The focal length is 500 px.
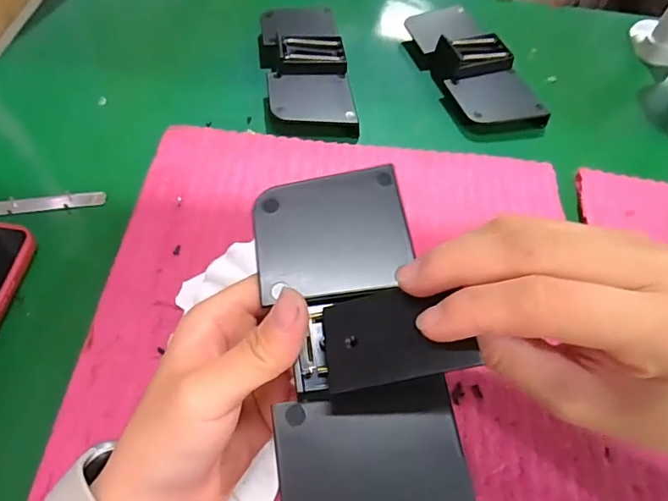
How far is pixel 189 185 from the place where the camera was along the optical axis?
363 millimetres

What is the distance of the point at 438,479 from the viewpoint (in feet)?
0.627

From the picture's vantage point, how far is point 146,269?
0.319 meters

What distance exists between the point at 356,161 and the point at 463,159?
0.087 m

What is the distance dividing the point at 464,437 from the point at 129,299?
216mm

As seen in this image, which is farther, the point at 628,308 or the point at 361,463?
the point at 361,463

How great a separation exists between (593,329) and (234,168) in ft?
0.943

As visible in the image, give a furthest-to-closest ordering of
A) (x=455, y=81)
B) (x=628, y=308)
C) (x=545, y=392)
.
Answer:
(x=455, y=81) → (x=545, y=392) → (x=628, y=308)

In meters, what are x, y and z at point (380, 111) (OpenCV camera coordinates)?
(0.040, -0.124, 0.444)

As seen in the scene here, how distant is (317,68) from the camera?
431 mm

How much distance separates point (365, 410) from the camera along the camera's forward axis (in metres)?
0.200

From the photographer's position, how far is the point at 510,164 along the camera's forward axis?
408 mm

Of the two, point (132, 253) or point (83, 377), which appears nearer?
point (83, 377)

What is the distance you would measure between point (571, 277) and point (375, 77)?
1.140ft

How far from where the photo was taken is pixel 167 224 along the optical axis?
34.0 centimetres

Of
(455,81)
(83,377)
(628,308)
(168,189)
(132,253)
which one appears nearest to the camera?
(628,308)

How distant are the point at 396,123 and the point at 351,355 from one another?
0.292 m

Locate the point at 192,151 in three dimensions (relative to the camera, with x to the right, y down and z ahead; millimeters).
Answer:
(-110, -77, 380)

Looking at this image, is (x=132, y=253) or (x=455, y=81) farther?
(x=455, y=81)

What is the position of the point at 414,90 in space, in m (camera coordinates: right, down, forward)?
(0.073, -0.148, 0.464)

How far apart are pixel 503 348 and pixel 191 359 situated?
0.396 feet

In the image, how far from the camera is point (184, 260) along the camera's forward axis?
327mm

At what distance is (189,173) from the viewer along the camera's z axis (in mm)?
369
